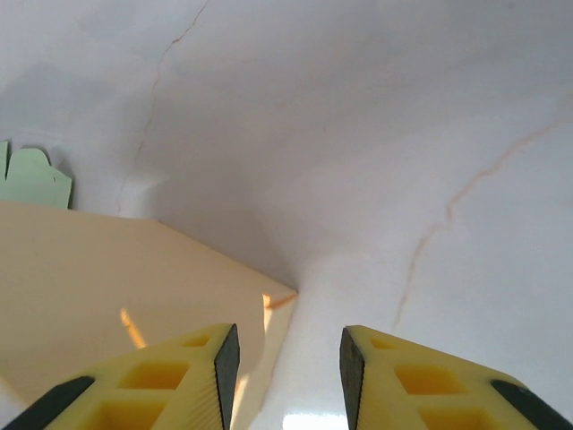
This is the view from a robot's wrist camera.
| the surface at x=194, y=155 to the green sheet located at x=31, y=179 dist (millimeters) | 261 |
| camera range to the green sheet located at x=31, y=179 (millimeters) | 415 |
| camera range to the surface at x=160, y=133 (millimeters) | 308 |
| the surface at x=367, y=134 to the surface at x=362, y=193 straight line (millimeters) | 37 |
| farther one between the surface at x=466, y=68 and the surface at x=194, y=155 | surface at x=194, y=155 |
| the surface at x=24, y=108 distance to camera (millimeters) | 423 |
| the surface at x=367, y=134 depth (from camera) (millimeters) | 219 |
